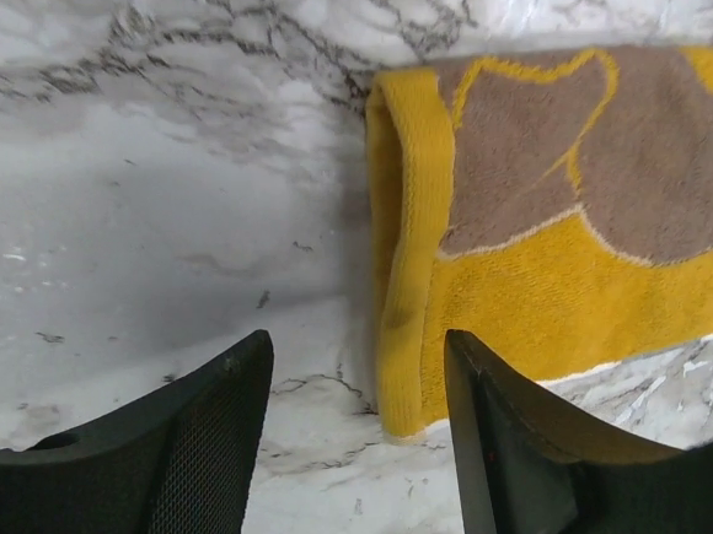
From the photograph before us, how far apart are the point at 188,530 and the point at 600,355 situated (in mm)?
179

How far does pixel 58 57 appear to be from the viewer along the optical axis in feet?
0.39

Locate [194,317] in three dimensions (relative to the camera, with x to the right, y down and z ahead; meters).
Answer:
(-0.046, 0.014, 0.154)

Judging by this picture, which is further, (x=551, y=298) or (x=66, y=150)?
(x=551, y=298)

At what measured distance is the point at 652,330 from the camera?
0.22m

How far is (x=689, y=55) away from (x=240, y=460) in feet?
0.57

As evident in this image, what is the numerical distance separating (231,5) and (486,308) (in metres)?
0.12

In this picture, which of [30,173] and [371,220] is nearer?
[30,173]

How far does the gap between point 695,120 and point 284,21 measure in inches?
5.31

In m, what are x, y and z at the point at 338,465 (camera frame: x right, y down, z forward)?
(-0.007, 0.074, 0.197)

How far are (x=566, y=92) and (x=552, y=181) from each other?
28 mm

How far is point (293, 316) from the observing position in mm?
164

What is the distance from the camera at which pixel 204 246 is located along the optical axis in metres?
0.15

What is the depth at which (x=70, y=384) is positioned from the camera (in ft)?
0.49

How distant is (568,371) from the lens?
0.21 m

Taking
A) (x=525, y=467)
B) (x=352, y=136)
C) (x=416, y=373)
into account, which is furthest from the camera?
(x=416, y=373)

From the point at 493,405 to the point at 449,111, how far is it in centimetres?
7.7

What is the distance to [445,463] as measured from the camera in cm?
21.8

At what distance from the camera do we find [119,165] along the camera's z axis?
0.430 feet

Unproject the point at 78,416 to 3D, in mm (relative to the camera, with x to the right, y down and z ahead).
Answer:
(-79, 43, 154)

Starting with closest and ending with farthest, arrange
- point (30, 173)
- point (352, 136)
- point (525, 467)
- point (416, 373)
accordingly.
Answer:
point (525, 467) < point (30, 173) < point (352, 136) < point (416, 373)

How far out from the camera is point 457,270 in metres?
0.16

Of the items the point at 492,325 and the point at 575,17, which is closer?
the point at 575,17
